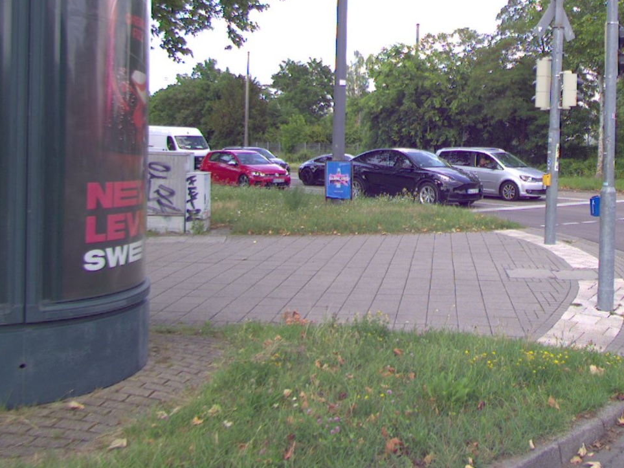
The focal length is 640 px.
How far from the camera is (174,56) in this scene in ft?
49.3

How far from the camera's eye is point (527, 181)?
749 inches

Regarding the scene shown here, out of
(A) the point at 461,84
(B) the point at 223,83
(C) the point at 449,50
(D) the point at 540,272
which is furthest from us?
(B) the point at 223,83

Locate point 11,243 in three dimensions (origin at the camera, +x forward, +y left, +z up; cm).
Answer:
(402, 169, -3)

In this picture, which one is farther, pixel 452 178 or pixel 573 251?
pixel 452 178

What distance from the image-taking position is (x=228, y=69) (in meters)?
75.6

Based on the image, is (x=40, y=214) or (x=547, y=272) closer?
(x=40, y=214)

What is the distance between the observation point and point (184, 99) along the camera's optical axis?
77.8 meters

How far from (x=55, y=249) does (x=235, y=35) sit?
782 inches

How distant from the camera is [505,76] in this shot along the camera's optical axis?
36460 mm

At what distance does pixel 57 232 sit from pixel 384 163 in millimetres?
15130

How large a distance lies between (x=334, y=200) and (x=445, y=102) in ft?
89.6

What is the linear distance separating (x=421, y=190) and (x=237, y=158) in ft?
29.2

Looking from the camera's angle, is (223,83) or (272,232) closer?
(272,232)

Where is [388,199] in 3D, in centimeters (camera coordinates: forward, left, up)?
(1618, -195, 83)

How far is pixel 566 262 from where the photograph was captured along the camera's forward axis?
8.94m

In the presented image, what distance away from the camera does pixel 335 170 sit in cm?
1558

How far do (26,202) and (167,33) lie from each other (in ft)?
36.4

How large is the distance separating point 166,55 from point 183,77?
225ft

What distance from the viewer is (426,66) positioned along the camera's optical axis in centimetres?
4345

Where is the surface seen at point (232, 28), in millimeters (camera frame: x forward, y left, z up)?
(22620, 2746, 6929)

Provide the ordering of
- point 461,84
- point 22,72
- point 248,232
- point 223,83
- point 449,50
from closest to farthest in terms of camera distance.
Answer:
point 22,72, point 248,232, point 461,84, point 449,50, point 223,83

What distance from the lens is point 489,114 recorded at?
126 ft
